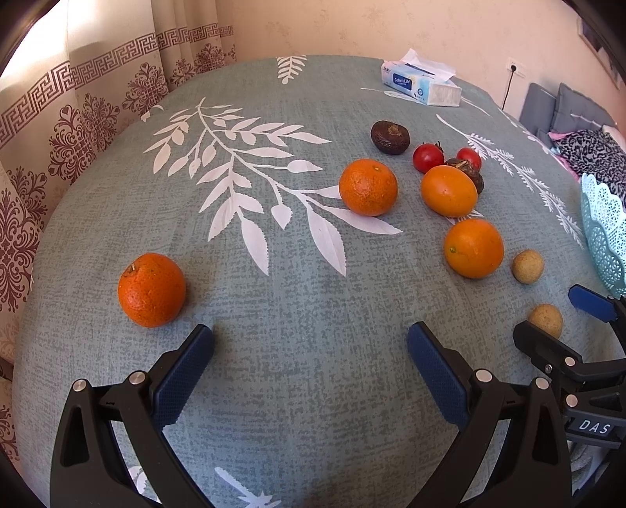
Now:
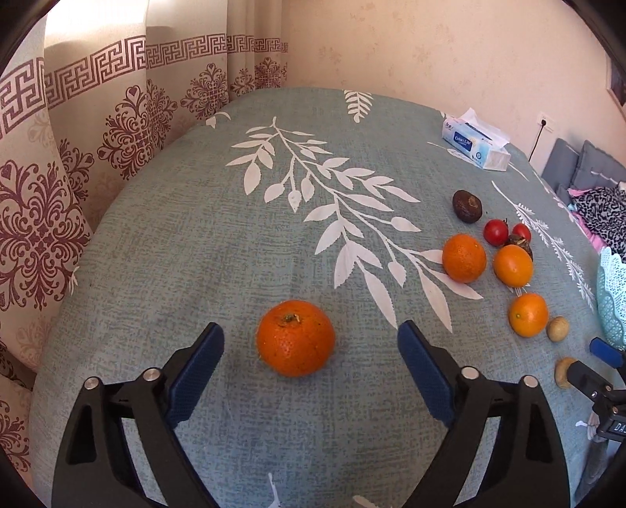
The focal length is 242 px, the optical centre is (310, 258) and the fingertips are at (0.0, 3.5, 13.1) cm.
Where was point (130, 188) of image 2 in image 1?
[68, 193]
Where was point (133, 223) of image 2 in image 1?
[66, 221]
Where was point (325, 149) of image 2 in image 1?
[238, 115]
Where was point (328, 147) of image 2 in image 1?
[242, 112]
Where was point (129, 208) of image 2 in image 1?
[65, 209]
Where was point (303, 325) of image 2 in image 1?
[138, 273]
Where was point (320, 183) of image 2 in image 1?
[223, 146]
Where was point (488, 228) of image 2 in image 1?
[416, 156]
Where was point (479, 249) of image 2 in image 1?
[382, 172]
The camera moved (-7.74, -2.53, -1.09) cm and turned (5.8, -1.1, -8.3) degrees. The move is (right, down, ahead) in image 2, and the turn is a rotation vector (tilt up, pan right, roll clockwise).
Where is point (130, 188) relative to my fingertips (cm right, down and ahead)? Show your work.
In image 1: (68, 193)
Lens distortion: too large to triangulate
Estimated depth ~ 18.2 cm
Right of the camera ~ -17.8 cm
Down from the camera ~ -6.9 cm
Offset = (right, down, depth) - fingertips = (-17.8, -6.9, 18.2) - (0.0, 3.5, 13.1) = (-17.8, -10.4, 5.1) cm
Is that point where the fingertips would close? no
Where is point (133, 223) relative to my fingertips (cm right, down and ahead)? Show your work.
In image 1: (66, 221)
Lens distortion: too large to triangulate
Estimated depth ~ 15.7 cm
Right of the camera ~ -14.5 cm
Down from the camera ~ -2.8 cm
Offset = (right, down, depth) - fingertips = (-14.5, -2.8, 15.7) - (0.0, 3.5, 13.1) = (-14.5, -6.3, 2.6) cm
Is that point where the fingertips would close? no
